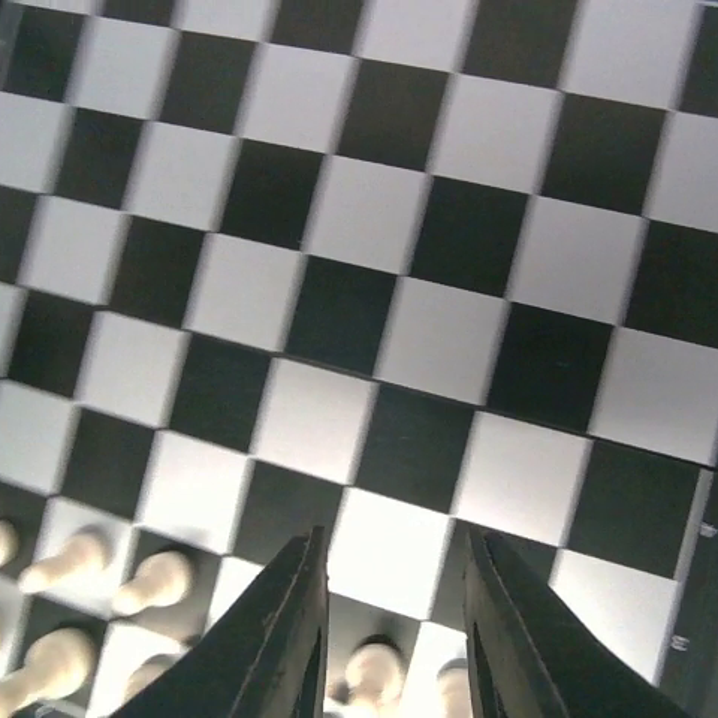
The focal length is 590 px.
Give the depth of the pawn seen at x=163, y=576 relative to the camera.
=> approximately 173 millimeters
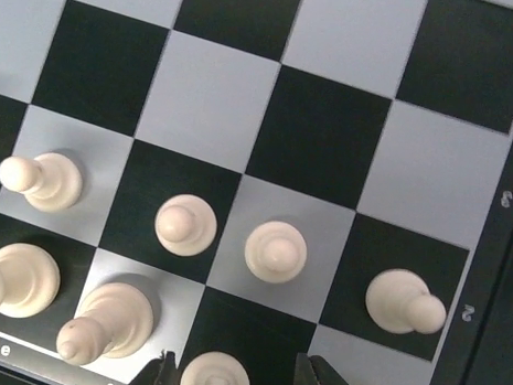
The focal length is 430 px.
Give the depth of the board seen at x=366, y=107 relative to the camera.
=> approximately 114 millimeters
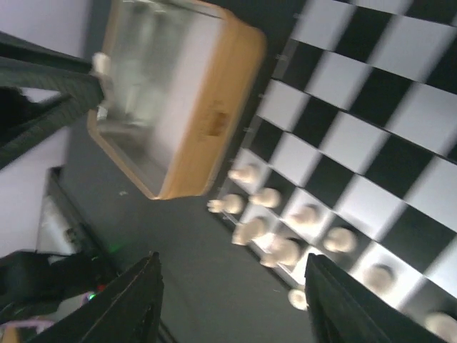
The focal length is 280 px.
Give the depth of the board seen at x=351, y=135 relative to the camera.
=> approximately 191 millimeters
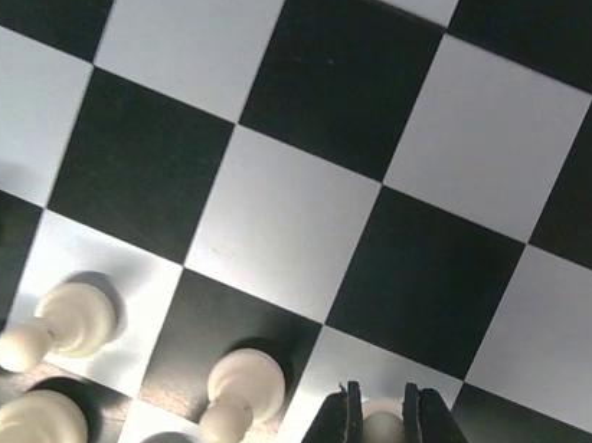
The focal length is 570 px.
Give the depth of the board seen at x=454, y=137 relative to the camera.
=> approximately 111 millimeters
